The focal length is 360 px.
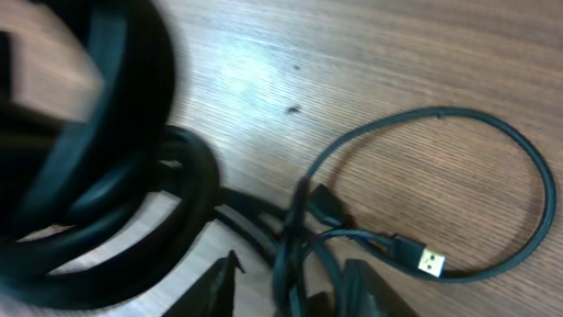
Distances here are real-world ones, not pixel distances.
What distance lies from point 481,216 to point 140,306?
0.278m

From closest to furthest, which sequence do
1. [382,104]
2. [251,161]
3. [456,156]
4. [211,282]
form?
[211,282], [456,156], [382,104], [251,161]

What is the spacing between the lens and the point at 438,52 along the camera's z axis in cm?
24.0

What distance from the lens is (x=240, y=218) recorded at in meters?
0.285

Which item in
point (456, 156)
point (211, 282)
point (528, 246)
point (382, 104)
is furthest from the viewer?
point (382, 104)

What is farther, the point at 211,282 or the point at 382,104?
the point at 382,104

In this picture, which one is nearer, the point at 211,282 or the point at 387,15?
the point at 211,282

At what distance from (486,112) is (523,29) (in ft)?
0.195

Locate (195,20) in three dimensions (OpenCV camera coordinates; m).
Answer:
(-0.079, -0.128, 0.327)

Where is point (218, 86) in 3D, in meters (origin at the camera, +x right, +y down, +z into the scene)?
(-0.054, -0.063, 0.308)

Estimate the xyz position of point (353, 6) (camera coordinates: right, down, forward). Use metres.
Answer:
(0.056, -0.118, 0.268)

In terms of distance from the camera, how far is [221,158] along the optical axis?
298 mm

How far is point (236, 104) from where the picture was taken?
0.980 ft

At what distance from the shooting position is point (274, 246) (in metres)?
0.266

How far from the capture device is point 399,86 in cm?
24.8

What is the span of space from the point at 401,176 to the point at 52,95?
1.228 ft

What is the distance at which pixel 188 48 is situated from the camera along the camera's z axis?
1.068 ft

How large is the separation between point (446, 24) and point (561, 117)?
94 mm

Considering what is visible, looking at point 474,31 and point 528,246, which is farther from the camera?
point 474,31

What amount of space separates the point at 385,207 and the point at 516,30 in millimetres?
145

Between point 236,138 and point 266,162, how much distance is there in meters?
0.035

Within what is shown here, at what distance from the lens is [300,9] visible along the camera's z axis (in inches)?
11.25

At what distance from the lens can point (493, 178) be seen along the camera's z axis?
219mm
